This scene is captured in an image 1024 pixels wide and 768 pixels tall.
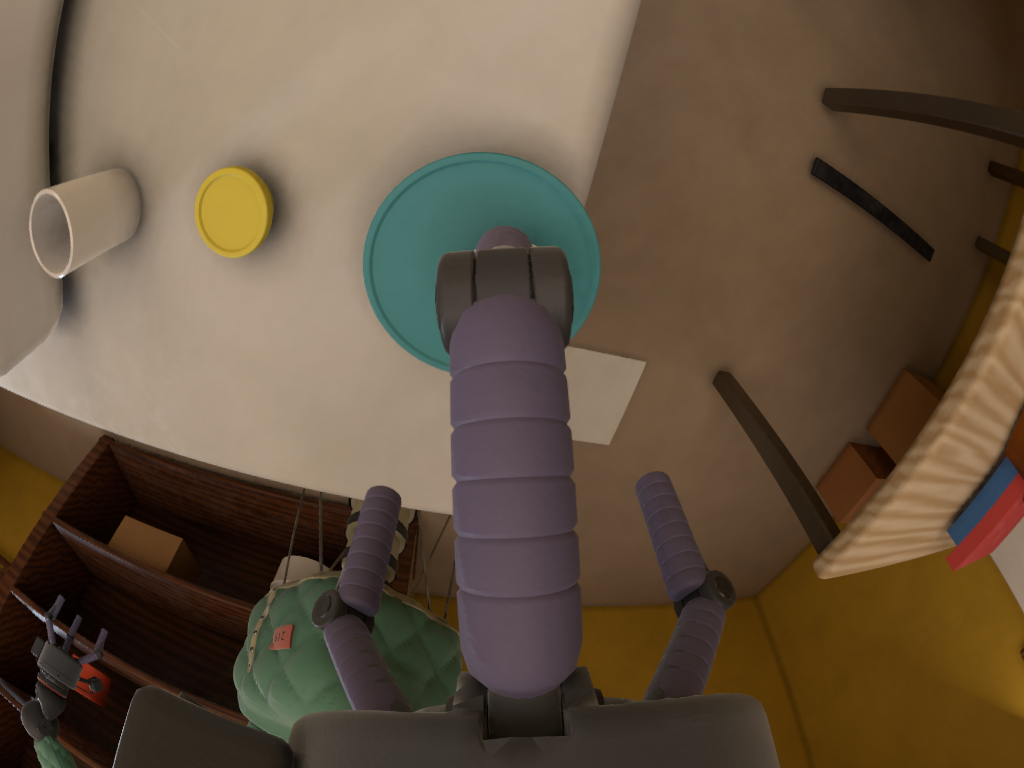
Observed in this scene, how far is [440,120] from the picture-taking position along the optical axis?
0.256 m

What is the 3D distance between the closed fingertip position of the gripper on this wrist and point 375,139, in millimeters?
254

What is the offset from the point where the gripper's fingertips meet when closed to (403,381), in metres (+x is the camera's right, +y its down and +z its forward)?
(-0.101, -0.017, 0.246)

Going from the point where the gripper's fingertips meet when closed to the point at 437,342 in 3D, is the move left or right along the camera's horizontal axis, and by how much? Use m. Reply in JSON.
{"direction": "left", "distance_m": 0.056}

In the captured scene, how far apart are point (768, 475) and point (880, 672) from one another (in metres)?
1.389

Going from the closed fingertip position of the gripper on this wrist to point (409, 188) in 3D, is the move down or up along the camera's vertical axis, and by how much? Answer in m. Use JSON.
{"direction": "up", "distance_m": 0.139}

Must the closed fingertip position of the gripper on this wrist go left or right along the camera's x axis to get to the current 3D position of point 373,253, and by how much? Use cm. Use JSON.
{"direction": "left", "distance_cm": 9.5}

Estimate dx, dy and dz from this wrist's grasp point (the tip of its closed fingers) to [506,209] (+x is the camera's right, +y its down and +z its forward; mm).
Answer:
(-4, -126, 119)

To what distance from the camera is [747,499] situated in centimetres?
169.6

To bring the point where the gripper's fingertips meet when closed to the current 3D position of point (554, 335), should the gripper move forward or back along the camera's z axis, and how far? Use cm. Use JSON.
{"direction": "back", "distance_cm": 8.6}

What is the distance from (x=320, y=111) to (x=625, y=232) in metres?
0.933

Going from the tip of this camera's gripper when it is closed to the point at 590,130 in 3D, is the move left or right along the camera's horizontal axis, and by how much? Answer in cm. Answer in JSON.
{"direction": "right", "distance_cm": 5.7}

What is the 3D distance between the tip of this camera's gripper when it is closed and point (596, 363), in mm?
1154

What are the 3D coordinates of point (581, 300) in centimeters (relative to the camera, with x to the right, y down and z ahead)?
(4.9, -5.9, 28.8)

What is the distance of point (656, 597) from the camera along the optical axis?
2.180m

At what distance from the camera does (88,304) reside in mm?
304

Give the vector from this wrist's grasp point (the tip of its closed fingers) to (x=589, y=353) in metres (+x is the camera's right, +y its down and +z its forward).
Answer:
(0.231, -0.106, 1.102)

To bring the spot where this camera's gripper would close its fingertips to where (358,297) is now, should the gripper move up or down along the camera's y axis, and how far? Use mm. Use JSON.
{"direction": "up", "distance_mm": 88}

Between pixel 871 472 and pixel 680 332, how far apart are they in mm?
1242

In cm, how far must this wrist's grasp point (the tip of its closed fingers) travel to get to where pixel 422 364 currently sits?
25.2
